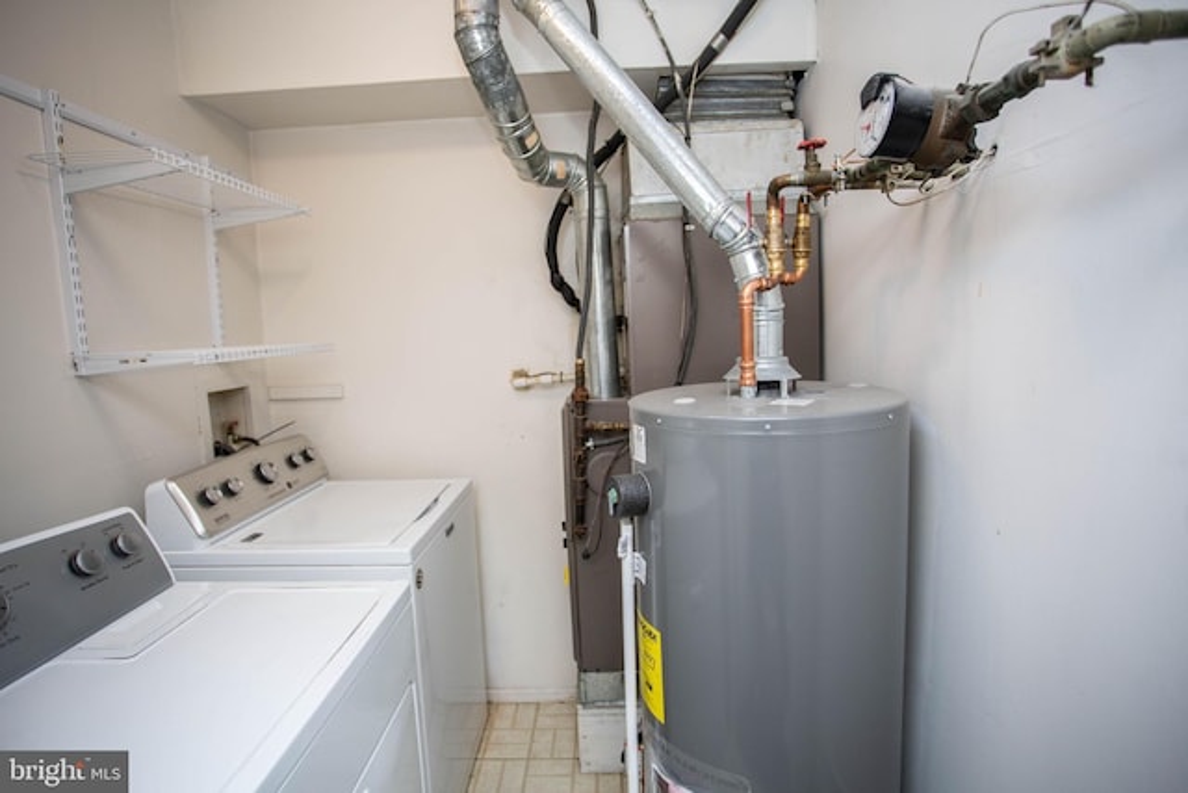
the round gauge dial at 891,117 how wide

About 0.12 meters.

Work out how far the washer control panel at 231,491 is from the white appliance lid at 346,515.

Just about 0.28 meters.

Depth of the washer control panel at 231,491 from the viewer?

It's roughly 1.57 meters from the lens.

Would the copper pipe at 750,331 make it through a 0.05 meters-wide passage?

Yes.

